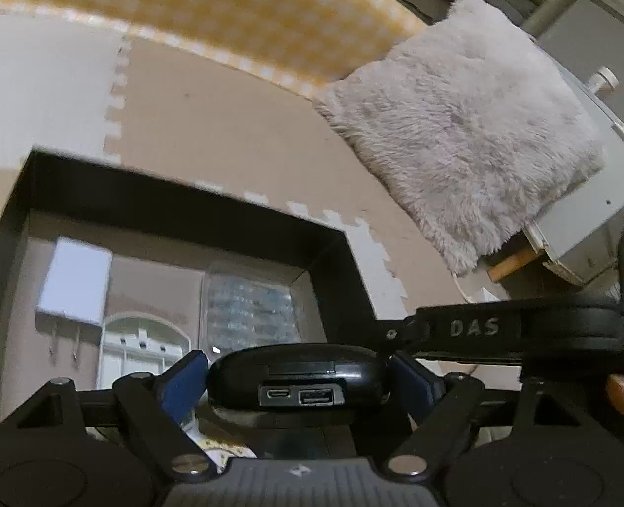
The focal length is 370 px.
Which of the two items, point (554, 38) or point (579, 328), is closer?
point (579, 328)

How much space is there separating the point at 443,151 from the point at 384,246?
0.577 feet

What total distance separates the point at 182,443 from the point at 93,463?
0.065ft

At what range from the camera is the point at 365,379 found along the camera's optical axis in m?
0.13

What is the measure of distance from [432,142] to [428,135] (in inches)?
0.46

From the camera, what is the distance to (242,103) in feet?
1.47

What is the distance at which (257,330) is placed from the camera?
9.04 inches

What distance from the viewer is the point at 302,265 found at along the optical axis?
0.875 ft

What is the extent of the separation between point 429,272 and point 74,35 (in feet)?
1.83

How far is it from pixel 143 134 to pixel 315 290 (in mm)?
210

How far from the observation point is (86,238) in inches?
7.51

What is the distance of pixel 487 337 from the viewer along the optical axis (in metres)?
0.13

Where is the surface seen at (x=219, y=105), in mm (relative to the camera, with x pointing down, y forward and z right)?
(-180, 408, -110)

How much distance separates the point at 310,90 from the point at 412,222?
0.28m

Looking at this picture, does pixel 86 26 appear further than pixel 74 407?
Yes

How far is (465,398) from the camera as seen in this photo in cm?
8.6

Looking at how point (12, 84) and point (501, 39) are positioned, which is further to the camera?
point (501, 39)

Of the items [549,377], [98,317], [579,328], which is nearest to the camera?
[579,328]

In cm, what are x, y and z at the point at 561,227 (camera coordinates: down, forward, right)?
(-5.0, 52.7, 43.0)

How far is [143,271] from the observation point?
216 millimetres

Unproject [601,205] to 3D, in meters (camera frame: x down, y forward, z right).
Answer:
(-0.087, 0.470, 0.483)

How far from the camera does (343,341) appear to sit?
0.747 ft

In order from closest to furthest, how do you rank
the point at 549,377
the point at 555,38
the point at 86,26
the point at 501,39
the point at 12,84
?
the point at 549,377 < the point at 12,84 < the point at 86,26 < the point at 501,39 < the point at 555,38
